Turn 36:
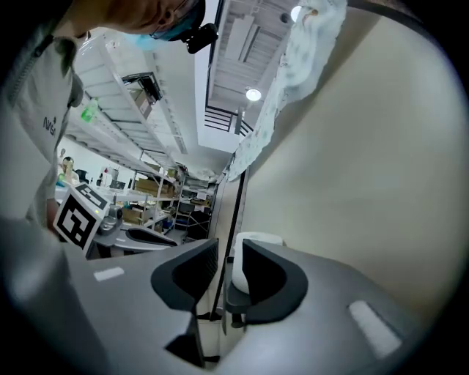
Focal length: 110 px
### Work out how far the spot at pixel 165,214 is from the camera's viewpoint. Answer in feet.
7.4

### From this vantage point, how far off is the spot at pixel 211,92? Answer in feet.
12.1

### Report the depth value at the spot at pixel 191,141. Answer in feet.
8.3

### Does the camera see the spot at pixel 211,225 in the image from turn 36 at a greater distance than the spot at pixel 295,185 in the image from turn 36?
yes

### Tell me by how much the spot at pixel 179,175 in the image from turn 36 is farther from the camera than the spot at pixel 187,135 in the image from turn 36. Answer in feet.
1.8

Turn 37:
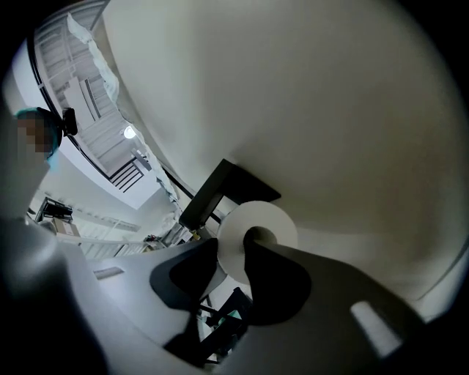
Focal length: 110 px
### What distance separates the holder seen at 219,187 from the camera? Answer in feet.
0.4

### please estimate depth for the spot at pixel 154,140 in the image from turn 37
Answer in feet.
1.2

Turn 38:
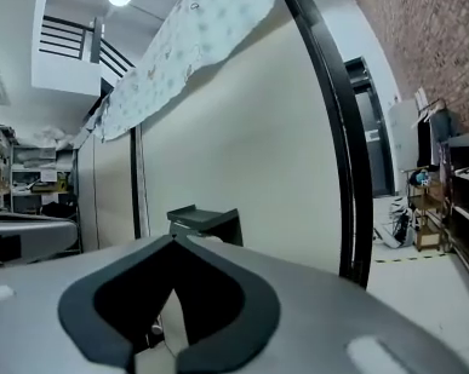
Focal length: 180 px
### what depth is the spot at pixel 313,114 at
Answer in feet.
0.9

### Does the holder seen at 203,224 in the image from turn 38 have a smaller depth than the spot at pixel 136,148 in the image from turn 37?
yes

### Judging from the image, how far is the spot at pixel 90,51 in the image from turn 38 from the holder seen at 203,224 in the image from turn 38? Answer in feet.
11.8

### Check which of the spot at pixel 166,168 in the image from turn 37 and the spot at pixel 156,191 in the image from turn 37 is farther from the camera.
spot at pixel 156,191 in the image from turn 37

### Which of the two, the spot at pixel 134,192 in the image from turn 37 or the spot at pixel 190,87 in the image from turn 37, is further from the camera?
spot at pixel 134,192 in the image from turn 37

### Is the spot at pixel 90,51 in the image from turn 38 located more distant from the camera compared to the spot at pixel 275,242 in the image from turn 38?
yes

